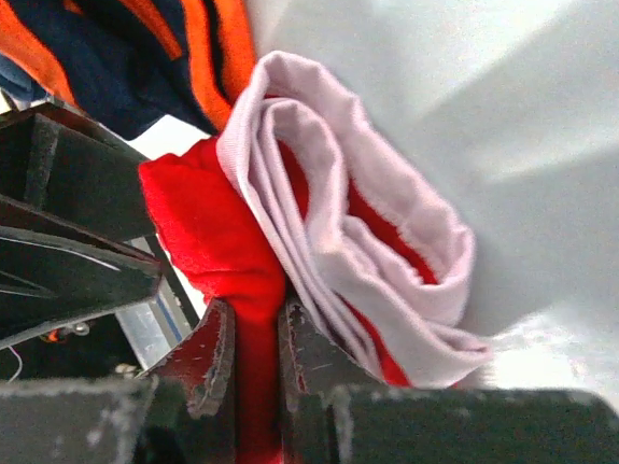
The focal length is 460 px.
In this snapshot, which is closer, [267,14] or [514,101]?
[514,101]

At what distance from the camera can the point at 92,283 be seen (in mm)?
134

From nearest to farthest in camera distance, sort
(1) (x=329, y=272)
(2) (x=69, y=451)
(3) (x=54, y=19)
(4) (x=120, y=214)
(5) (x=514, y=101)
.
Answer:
(2) (x=69, y=451) → (5) (x=514, y=101) → (1) (x=329, y=272) → (3) (x=54, y=19) → (4) (x=120, y=214)

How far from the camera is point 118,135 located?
184mm

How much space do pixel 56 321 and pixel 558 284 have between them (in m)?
0.14

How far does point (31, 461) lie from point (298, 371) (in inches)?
2.19

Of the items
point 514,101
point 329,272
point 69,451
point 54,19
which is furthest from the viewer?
point 54,19

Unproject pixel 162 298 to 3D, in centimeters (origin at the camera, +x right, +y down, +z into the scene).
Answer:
(-13.4, 6.1, 40.7)

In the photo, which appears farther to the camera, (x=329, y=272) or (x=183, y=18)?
(x=183, y=18)

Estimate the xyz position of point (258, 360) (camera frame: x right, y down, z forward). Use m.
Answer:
(-0.010, 0.024, 0.087)

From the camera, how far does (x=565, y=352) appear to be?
0.10 meters

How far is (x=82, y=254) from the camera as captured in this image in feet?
0.43

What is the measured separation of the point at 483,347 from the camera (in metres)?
0.11

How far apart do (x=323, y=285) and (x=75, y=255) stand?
2.94 inches

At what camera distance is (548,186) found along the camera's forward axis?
86mm

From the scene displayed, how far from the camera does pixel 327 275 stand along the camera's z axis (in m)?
0.11

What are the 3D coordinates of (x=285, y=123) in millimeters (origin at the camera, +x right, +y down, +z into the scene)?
(-6, -28, 120)

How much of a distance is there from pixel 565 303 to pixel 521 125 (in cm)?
3.5

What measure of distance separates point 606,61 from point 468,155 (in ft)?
0.09

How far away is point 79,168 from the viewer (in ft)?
0.60

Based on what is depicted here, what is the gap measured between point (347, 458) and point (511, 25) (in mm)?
75

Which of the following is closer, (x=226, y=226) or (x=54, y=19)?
(x=226, y=226)

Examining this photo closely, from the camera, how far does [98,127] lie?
0.616ft
